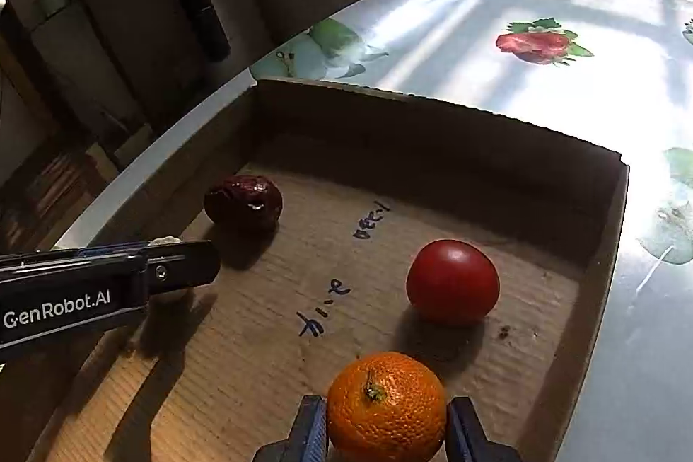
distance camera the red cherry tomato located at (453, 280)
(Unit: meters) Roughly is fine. about 0.14 meters
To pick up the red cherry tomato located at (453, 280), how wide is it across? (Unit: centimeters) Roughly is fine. about 3 centimeters
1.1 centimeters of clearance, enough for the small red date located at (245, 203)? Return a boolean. false
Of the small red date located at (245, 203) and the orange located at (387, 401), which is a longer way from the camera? the small red date
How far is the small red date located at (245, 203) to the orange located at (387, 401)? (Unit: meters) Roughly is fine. about 0.12 meters
